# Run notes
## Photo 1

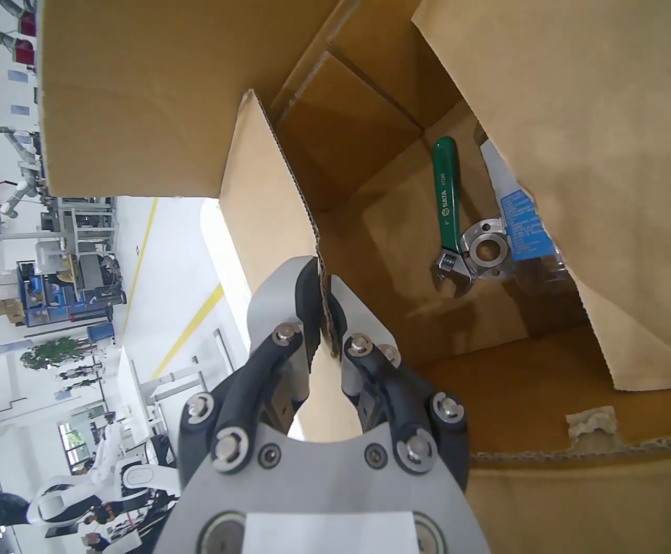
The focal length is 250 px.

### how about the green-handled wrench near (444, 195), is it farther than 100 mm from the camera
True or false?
True.

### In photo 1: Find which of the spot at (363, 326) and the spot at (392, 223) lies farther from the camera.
Looking at the spot at (363, 326) and the spot at (392, 223), the one further back is the spot at (392, 223).

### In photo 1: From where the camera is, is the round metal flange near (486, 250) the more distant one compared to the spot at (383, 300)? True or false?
False.

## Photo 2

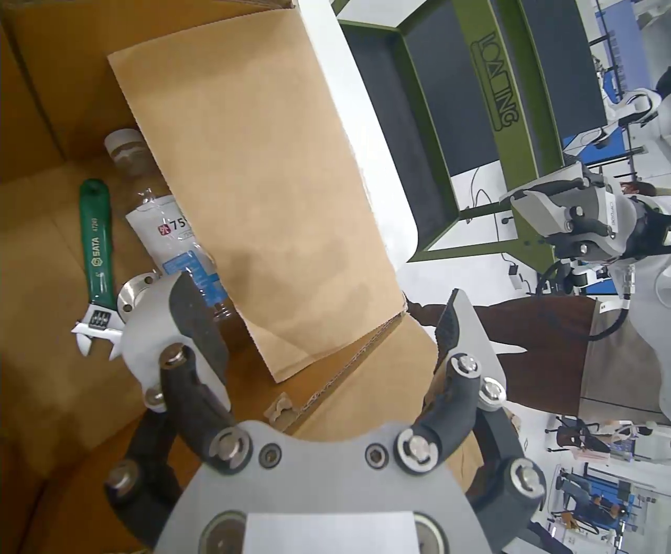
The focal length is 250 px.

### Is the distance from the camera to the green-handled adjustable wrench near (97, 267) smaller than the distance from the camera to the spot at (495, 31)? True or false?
True.

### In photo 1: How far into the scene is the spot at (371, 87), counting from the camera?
The distance between the lens and the spot at (371, 87) is 174 mm.

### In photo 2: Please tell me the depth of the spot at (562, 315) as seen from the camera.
The distance from the camera to the spot at (562, 315) is 741 mm.

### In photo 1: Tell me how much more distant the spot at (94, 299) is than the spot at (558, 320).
The difference in camera distance, the spot at (94, 299) minus the spot at (558, 320), is 3696 mm.

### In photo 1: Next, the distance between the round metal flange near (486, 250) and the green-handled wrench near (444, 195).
Taking depth into account, the round metal flange near (486, 250) and the green-handled wrench near (444, 195) are 65 mm apart.

